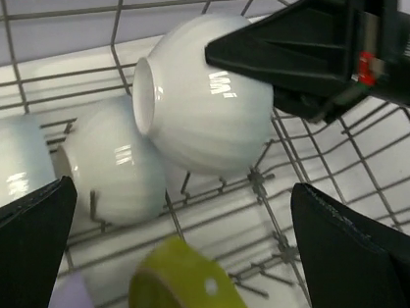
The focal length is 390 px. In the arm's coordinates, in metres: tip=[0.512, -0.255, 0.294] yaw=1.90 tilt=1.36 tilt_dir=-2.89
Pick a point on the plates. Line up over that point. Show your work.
Plates: pixel (178, 299)
Where the gripper would land: (102, 276)
Gap right in the picture ≈ 0.023 m
Gap up in the picture ≈ -0.033 m
Picture right, in the arm's axes = (cos(yaw), sin(yaw)) = (cos(1.90), sin(1.90)) = (-0.323, 0.946)
Picture up, in the arm's axes = (-sin(yaw), cos(yaw)) = (-0.946, -0.323)
Move = gap right × picture right + gap up × picture up = 0.023 × (-0.323, 0.946) + (-0.033) × (-0.946, -0.323) = (0.024, 0.032) m
New position = tip + move = (0.512, -0.255) + (0.024, 0.032) = (0.536, -0.223) m
Distance to move = √(0.024² + 0.032²) = 0.040 m
Lined up to begin with (within 0.02 m)? 0.040 ≥ 0.02, so no
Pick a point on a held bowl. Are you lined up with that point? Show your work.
Held bowl: pixel (198, 92)
Where the gripper would land: (102, 276)
Gap right in the picture ≈ 0.021 m
Gap up in the picture ≈ 0.077 m
Picture right, in the arm's axes = (cos(yaw), sin(yaw)) = (cos(1.90), sin(1.90)) = (-0.323, 0.946)
Picture up, in the arm's axes = (-sin(yaw), cos(yaw)) = (-0.946, -0.323)
Move = gap right × picture right + gap up × picture up = 0.021 × (-0.323, 0.946) + 0.077 × (-0.946, -0.323) = (-0.080, -0.005) m
New position = tip + move = (0.512, -0.255) + (-0.080, -0.005) = (0.432, -0.260) m
Distance to move = √((-0.080)² + (-0.005)²) = 0.080 m
Lined up (within 0.02 m)? 0.080 ≥ 0.02, so no
